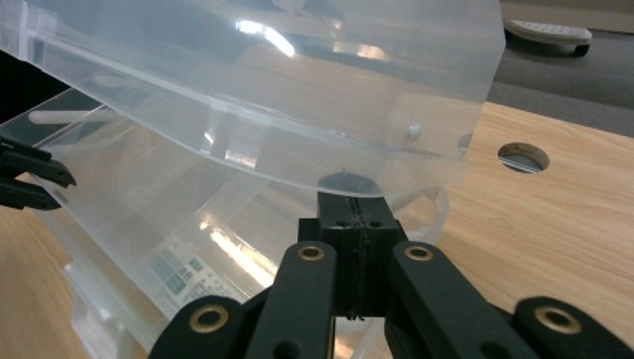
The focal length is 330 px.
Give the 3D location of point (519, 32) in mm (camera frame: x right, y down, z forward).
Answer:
(1002, -724, 1588)

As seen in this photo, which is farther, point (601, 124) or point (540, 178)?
point (601, 124)

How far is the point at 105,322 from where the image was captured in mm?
187

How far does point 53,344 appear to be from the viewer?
28.3cm

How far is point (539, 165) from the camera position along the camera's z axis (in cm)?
34.8

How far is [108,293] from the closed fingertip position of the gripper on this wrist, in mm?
173

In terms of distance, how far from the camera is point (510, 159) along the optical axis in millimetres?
360

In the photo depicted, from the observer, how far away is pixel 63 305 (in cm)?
30.9

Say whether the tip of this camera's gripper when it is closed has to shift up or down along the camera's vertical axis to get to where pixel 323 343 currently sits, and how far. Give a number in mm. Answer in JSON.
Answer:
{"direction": "down", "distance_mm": 18}

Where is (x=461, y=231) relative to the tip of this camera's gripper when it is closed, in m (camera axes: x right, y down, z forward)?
(0.128, 0.042, 0.193)

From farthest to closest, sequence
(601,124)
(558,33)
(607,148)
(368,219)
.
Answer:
(558,33) > (601,124) > (607,148) > (368,219)

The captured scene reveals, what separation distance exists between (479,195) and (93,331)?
1.151 feet

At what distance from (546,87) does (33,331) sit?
1.739m

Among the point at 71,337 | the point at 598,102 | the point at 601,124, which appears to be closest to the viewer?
the point at 71,337

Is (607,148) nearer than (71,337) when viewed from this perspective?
No

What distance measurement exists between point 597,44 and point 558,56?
20.5 centimetres

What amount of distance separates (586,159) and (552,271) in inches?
6.11

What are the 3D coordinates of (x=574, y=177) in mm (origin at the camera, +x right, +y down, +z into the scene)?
(264, -2, 329)

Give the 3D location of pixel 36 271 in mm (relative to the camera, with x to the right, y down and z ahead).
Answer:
(-298, 99, 345)

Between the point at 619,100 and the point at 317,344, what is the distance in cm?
172.6

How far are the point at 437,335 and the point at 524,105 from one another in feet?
5.116

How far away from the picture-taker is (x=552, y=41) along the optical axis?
59.71 inches

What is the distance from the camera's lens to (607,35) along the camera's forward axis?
1589 mm

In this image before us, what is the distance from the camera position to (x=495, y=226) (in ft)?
0.996

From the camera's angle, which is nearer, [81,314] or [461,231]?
[81,314]

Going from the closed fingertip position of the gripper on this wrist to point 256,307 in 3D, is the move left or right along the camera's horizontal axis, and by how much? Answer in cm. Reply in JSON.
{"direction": "left", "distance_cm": 2.1}

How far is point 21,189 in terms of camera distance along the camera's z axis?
0.650 ft
